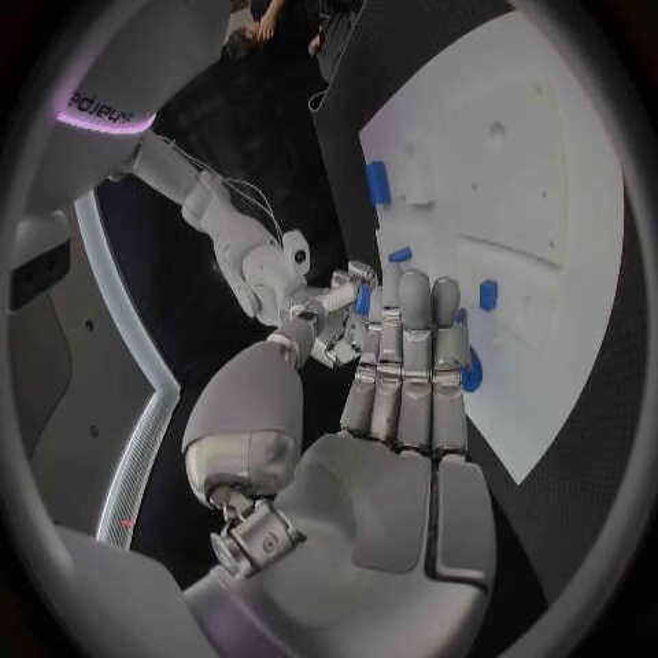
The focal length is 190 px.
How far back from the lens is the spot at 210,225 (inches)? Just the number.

12.5

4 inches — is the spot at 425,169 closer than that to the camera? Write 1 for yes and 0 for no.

0

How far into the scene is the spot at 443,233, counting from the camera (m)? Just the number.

0.198

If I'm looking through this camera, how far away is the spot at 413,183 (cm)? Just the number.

20.8

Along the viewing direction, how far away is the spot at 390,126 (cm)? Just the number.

20.1

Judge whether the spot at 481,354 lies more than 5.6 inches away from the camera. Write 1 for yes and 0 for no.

1

